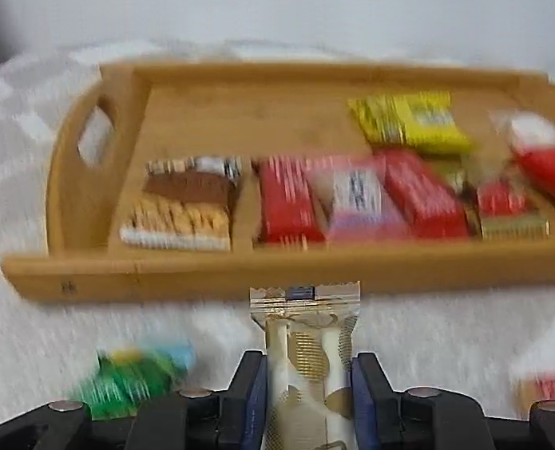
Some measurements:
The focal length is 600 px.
From where the picture was taken, the point at [512, 255] is about twenty-six centimetres away.
As far as I can tell, the point at [291, 1] is sixty-four centimetres from the camera.
The scene depth at the point at [139, 298] is twenty-six centimetres.
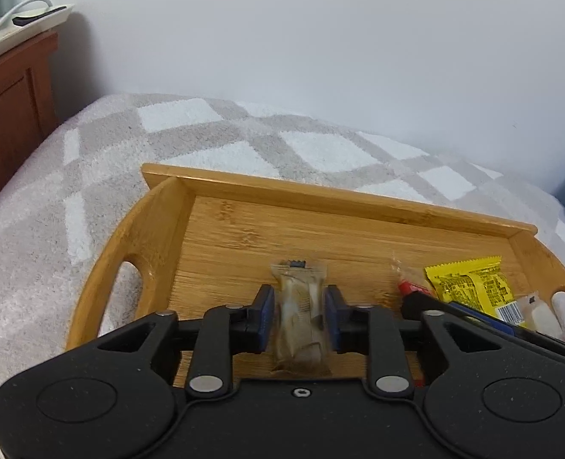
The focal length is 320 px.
From where the picture was taken, the point at [105, 90] is about thirty-nine centimetres away.
As far as I can tell, the point at [73, 107] is forty-one centimetres from the camera.
The scene depth at the point at [267, 265] is twenty centimetres.
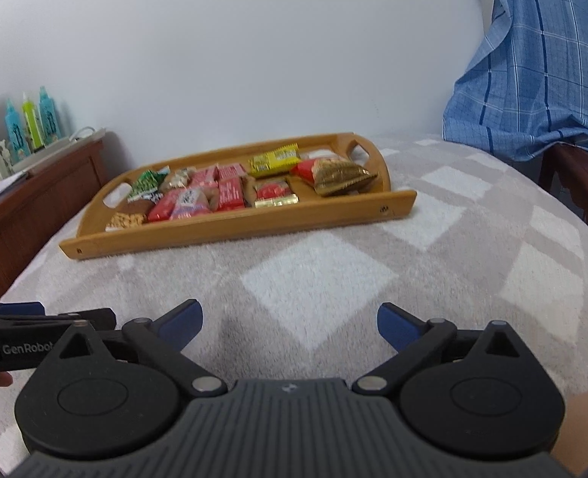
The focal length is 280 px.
From where the picture was taken, the point at [439, 430] is about four centimetres away.
As far as I can tell, the point at [507, 273] is seventeen centimetres from the camera.
The scene depth at the point at [351, 332] is sixteen centimetres.
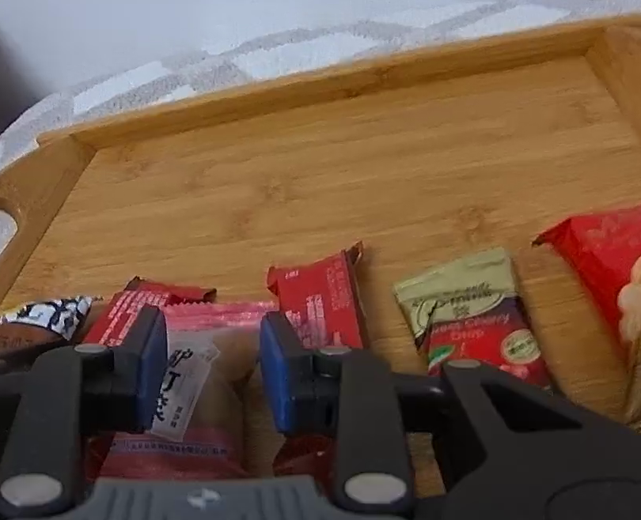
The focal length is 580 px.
From where the picture was taken, the point at [487, 116] is about twenty-six centimetres away.
As far as I can tell, the point at [83, 135] is thirty-four centimetres from the camera.
The scene depth at the point at [344, 406] is eight centimetres.
